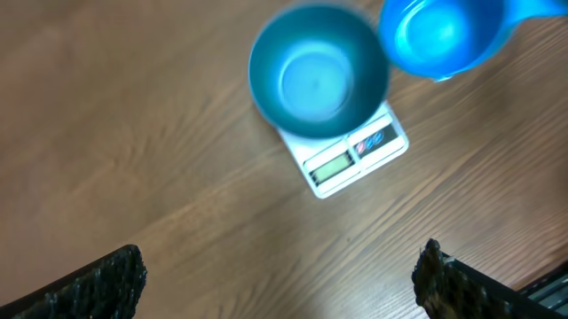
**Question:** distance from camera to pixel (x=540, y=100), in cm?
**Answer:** 42.0 centimeters from the camera.

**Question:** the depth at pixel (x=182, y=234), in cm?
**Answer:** Roughly 44.3 centimeters from the viewpoint.

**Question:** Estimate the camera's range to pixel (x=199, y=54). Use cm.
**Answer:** The depth is 44.9 centimeters.

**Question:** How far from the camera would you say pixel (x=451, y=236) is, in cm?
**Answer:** Somewhere near 42.3 centimeters.

